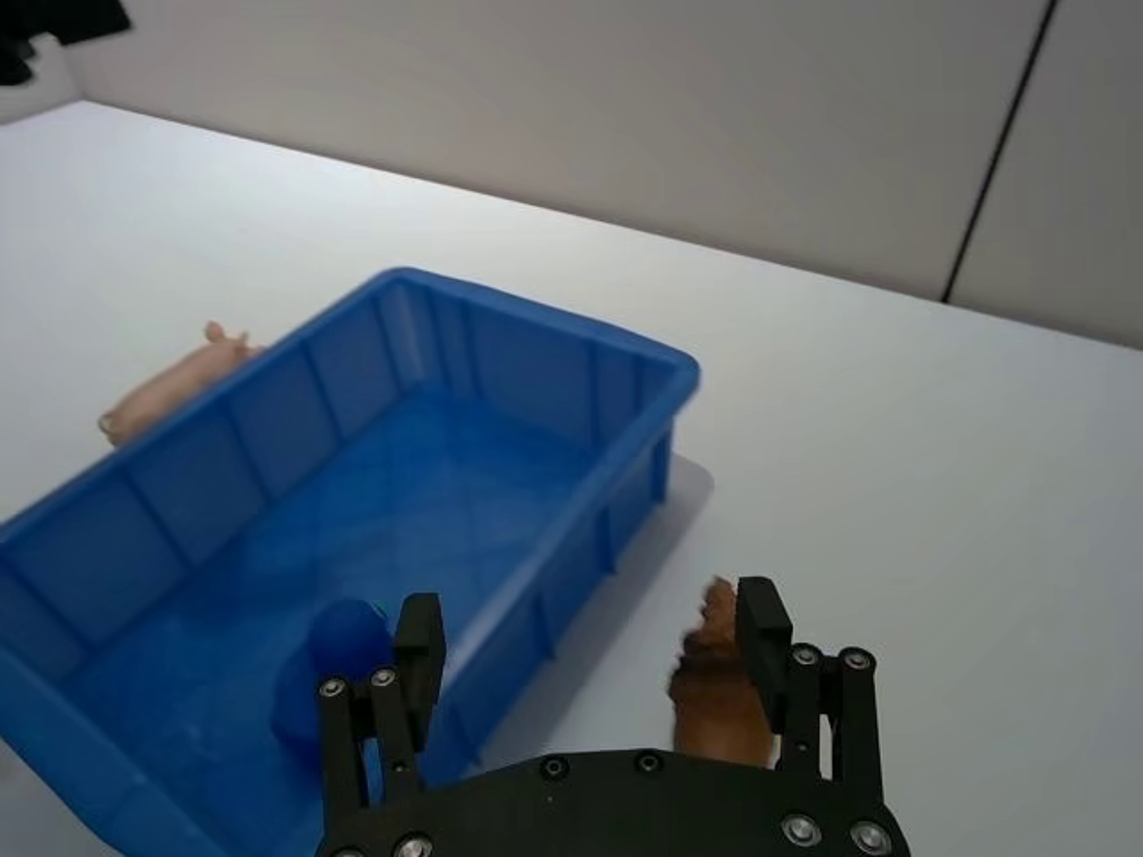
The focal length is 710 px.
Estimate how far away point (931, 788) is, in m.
0.24
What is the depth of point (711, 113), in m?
0.46
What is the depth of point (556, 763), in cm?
11.2
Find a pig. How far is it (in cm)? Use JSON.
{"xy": [175, 384], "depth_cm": 34.3}
